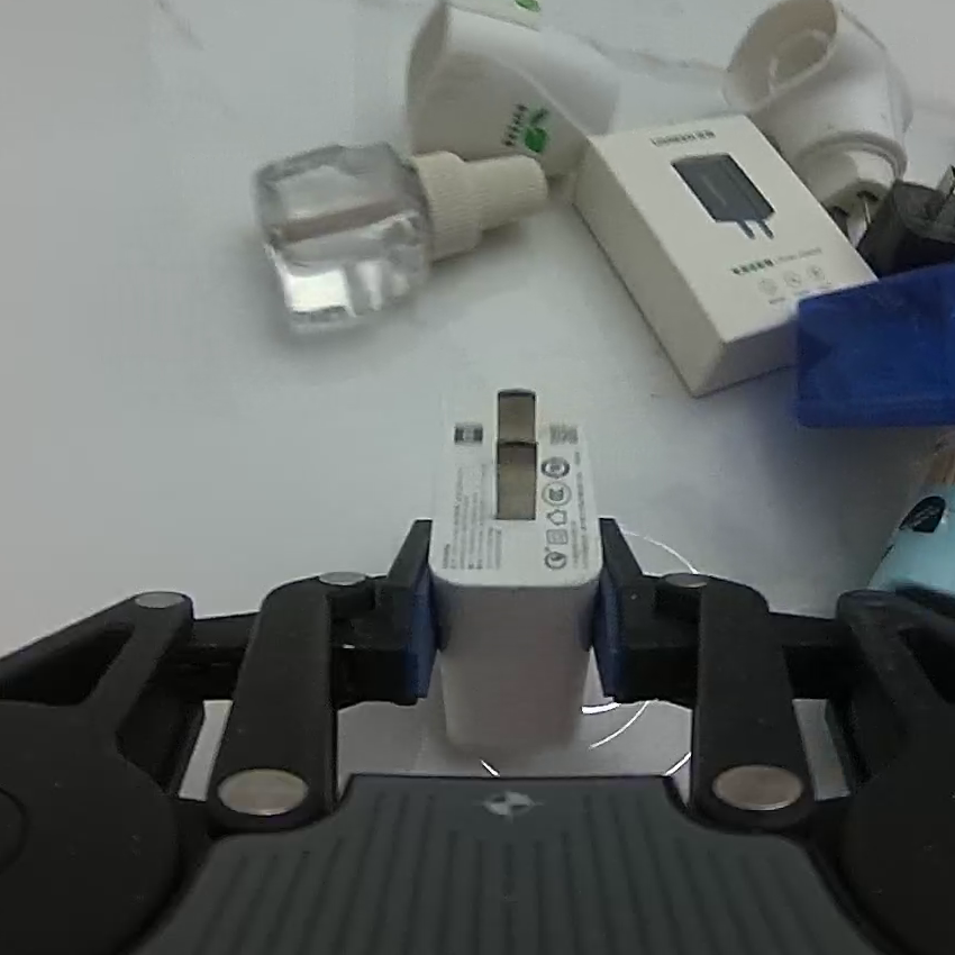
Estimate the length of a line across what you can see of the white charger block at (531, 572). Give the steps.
True span ≈ 2.4 cm
Edge pixels: (431, 572), (599, 572)
Span in pixels = 599 - 431 = 168 px
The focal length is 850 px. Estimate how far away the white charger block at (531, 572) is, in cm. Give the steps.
Distance = focal length × true span / span in pixels = 850 × 2.4 / 168 = 12.1 cm
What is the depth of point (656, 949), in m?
0.044
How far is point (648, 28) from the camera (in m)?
0.322
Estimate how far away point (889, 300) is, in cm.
17.1
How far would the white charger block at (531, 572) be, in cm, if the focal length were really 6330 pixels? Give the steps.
Distance = focal length × true span / span in pixels = 6330 × 2.4 / 168 = 90.4 cm
